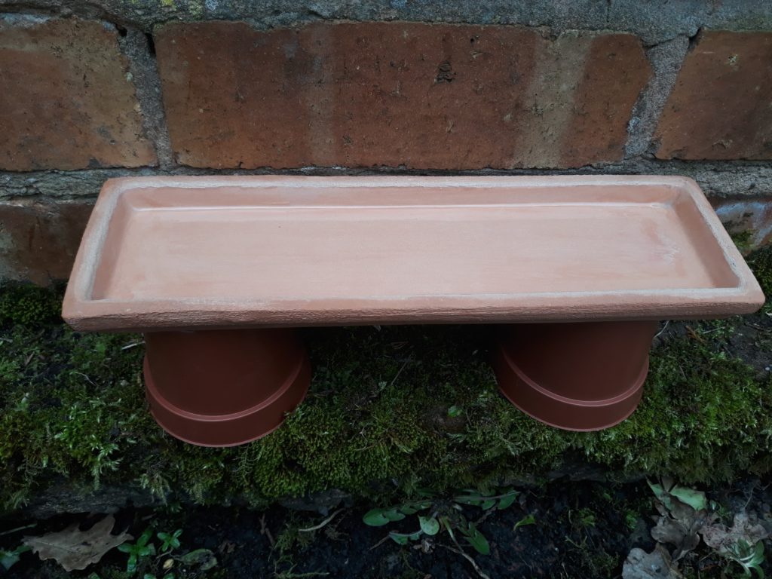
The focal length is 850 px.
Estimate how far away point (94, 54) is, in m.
0.337
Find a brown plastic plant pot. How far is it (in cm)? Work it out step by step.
Position in the image: (225, 383)
Edges: (146, 387), (310, 378)
Size in pixels = sqrt((310 - 146)^2 + (387 - 378)^2) = 164 px
Actual size: about 6.6 cm
Distance = focal length * actual size / size in pixels = 850 * 6.6 / 164 = 34.2 cm
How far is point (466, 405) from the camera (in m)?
0.372
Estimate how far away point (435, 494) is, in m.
0.389
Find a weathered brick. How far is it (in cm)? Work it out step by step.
Position in the image: (395, 96)
Edges: (163, 92), (635, 96)
Size in pixels = sqrt((635 - 163)^2 + (96 - 92)^2) = 472 px
Actual size: about 19.7 cm
Distance = focal length * actual size / size in pixels = 850 * 19.7 / 472 = 35.5 cm
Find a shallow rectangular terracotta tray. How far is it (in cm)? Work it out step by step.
Position in the image: (399, 252)
Edges: (81, 257), (734, 252)
Size in pixels = sqrt((734 - 81)^2 + (257 - 252)^2) = 653 px
Actual size: about 25.7 cm
Distance = focal length * actual size / size in pixels = 850 * 25.7 / 653 = 33.5 cm
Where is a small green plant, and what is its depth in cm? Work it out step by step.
Position in the image: (442, 516)
Edges: (365, 522), (513, 501)
Size in pixels = sqrt((513 - 365)^2 + (522 - 501)^2) = 149 px
Actual size: about 6.8 cm
Distance = focal length * actual size / size in pixels = 850 * 6.8 / 149 = 38.8 cm
